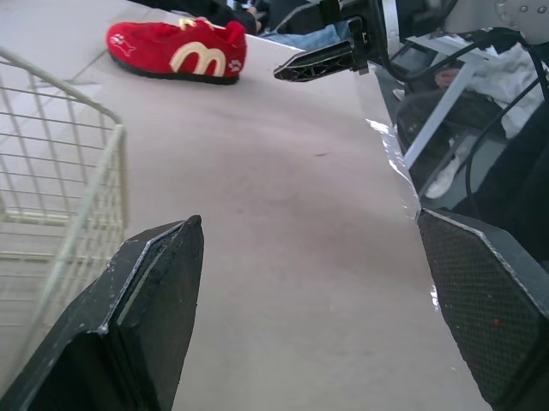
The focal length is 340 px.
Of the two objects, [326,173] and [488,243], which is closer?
[488,243]

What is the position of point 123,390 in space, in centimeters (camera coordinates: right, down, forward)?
(-2.7, 3.4, 6.0)

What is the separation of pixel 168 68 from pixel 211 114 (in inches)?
3.42

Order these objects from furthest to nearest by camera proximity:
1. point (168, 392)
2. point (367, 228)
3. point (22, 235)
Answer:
point (367, 228)
point (22, 235)
point (168, 392)

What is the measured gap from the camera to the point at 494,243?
0.227ft

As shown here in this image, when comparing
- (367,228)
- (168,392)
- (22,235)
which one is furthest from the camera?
(367,228)

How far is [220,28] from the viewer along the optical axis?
0.40 m

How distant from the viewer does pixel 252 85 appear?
1.434ft

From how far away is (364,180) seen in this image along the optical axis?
34.5cm

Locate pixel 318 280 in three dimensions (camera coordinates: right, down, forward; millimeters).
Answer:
(30, 55, 242)

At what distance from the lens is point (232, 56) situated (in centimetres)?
41.0

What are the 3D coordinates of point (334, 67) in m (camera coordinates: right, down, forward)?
(0.054, -0.125, 0.314)

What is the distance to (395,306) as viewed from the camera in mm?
239

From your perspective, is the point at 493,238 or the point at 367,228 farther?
the point at 367,228

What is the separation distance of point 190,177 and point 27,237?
0.398ft

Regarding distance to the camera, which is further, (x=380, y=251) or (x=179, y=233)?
(x=380, y=251)

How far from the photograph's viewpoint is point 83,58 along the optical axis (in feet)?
1.25

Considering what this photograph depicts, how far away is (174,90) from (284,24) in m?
0.15

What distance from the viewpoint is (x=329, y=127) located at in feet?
1.34

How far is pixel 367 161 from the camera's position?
0.37 meters

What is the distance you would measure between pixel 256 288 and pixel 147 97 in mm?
249

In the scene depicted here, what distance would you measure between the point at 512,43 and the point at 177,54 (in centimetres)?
33.4
